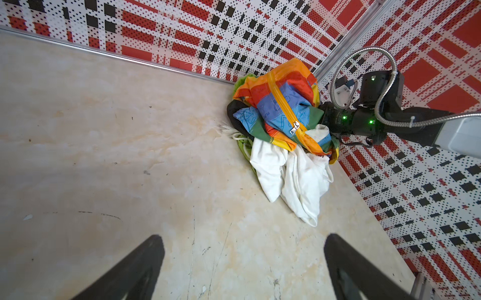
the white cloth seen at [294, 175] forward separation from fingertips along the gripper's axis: 24.7 cm
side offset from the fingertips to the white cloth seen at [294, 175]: right 11.9 cm
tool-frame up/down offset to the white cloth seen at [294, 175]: down 13.1 cm
